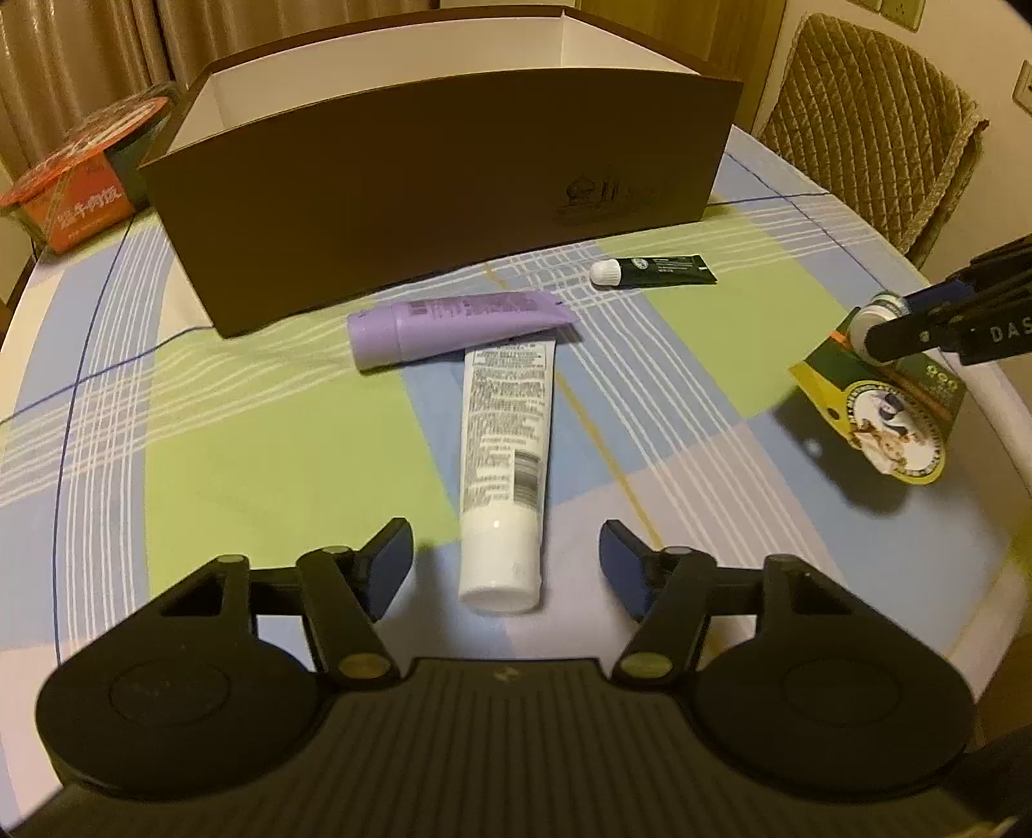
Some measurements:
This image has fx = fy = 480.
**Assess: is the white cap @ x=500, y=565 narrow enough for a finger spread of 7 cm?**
yes

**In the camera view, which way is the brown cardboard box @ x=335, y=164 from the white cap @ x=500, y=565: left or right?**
left

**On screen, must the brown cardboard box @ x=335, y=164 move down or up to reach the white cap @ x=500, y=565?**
down

